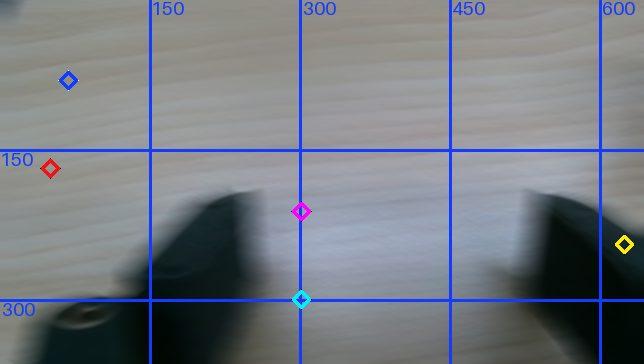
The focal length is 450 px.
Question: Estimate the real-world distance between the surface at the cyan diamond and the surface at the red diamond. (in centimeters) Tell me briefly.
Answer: Roughly 8.2 centimetres.

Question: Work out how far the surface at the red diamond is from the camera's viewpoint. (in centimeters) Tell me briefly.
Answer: 12.9 centimetres.

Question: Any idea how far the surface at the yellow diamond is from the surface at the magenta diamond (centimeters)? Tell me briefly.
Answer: 7.4 centimetres or so.

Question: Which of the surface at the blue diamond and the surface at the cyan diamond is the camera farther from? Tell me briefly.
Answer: The surface at the blue diamond is farther.

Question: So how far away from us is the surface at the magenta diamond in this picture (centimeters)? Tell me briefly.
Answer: 11.7 centimetres from the camera.

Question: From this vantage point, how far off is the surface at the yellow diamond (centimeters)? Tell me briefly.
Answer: Looks like 6.3 centimetres.

